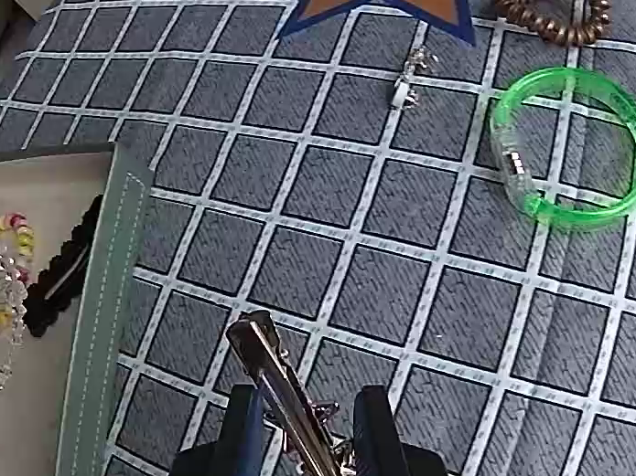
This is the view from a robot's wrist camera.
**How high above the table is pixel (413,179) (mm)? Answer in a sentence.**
Its height is 0 millimeters.

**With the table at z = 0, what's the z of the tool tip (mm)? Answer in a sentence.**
The drop is 101 millimeters.

